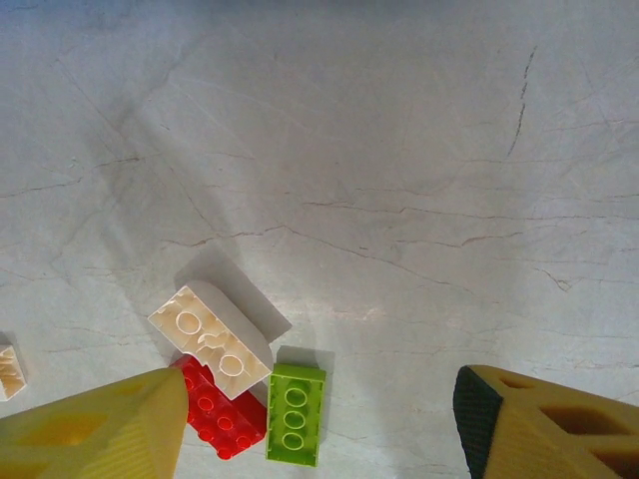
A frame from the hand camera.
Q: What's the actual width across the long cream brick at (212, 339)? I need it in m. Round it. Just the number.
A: 0.03
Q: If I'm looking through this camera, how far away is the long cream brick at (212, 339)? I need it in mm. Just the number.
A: 206
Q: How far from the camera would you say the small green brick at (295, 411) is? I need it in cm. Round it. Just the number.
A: 22
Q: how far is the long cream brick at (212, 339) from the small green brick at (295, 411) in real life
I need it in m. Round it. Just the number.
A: 0.06
